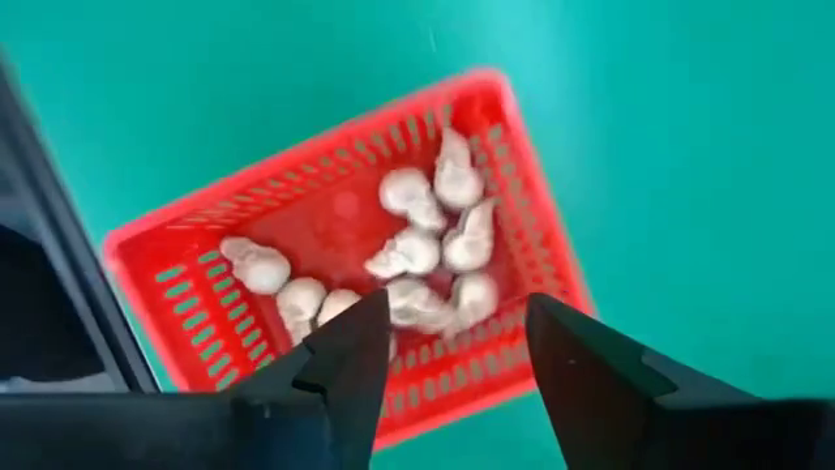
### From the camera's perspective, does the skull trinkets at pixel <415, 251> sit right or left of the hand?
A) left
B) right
A)

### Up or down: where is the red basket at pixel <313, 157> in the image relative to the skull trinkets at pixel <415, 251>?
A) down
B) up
B)

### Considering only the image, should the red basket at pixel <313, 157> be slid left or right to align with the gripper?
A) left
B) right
B)

